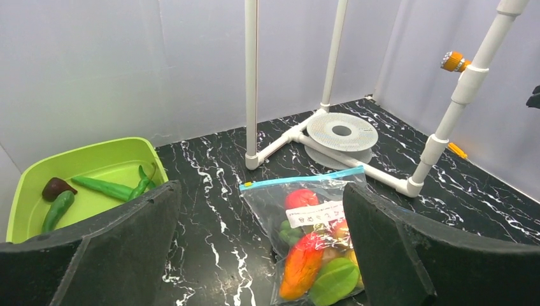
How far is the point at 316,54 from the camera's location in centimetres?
90.9

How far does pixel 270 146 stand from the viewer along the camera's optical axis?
0.78 meters

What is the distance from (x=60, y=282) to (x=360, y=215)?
0.11 metres

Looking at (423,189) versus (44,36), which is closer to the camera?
(44,36)

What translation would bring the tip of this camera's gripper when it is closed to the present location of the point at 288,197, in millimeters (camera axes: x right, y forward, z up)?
(49, 389, -65)

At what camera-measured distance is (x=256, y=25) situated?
0.52 meters

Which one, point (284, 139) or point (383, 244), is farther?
point (284, 139)

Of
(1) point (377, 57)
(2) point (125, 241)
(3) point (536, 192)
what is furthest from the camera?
(1) point (377, 57)

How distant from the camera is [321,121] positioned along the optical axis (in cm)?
82.3

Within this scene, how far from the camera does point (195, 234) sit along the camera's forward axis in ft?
1.90

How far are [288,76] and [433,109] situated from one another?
1.623ft

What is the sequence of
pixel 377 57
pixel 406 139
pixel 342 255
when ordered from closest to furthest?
pixel 342 255
pixel 406 139
pixel 377 57

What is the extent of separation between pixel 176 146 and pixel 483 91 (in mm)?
890

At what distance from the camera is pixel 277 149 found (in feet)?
2.61

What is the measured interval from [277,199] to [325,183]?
10.5 cm

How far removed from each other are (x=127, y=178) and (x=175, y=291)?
1.126 ft

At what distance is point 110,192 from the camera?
2.094 feet

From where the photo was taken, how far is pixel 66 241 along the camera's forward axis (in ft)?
0.23

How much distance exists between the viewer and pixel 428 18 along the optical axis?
83.8 centimetres

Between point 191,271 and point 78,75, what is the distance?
0.52 m

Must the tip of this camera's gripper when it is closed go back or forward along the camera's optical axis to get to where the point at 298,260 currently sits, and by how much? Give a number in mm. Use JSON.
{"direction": "forward", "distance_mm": 292}

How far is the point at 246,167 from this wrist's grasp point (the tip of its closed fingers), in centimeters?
60.3

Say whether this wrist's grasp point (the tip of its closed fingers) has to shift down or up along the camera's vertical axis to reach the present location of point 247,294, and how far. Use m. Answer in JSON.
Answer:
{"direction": "down", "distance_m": 0.227}

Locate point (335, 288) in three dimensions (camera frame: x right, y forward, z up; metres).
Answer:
(0.113, 0.437, -0.212)

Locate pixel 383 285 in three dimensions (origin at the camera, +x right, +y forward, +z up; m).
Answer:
(0.044, 0.101, -0.048)

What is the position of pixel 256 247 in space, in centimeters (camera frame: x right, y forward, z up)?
(-1.8, 56.0, -18.6)

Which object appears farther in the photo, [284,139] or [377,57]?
[377,57]
